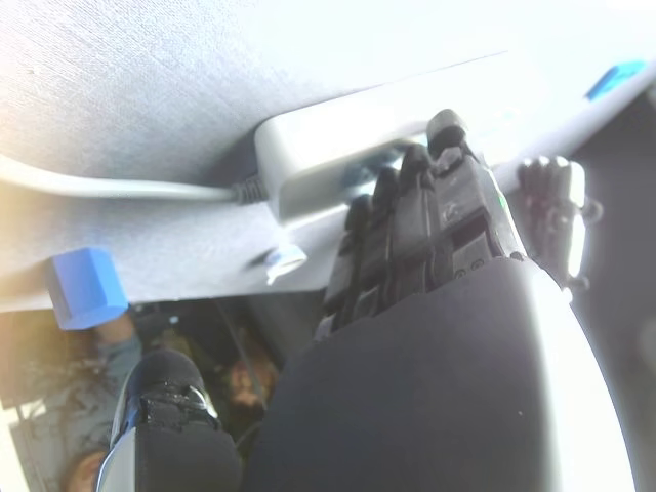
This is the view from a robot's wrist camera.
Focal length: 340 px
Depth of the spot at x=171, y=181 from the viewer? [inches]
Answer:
about 6.3 inches
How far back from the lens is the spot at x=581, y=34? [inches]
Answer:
about 8.9 inches
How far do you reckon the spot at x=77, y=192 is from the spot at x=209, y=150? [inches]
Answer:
about 2.2 inches
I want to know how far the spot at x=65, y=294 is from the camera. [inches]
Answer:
about 6.7 inches
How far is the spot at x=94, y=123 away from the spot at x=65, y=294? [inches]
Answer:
about 4.1 inches
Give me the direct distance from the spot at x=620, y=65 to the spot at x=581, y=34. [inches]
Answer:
about 5.9 inches
